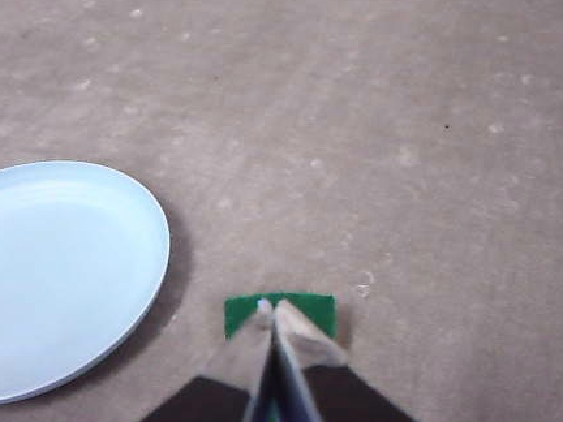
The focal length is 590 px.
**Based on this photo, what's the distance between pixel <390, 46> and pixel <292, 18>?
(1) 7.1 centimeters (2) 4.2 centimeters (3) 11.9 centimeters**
3

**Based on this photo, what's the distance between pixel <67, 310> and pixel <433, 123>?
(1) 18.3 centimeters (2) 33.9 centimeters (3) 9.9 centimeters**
2

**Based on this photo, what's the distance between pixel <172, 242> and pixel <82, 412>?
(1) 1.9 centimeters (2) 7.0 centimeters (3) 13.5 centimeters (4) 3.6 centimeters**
3

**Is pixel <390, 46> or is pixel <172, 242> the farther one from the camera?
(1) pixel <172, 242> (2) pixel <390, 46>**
2

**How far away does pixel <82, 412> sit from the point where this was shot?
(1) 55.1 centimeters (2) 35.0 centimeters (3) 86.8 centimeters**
2

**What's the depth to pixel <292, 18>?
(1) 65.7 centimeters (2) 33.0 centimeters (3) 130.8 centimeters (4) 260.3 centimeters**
1

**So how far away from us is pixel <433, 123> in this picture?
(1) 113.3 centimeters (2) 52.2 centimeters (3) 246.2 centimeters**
2

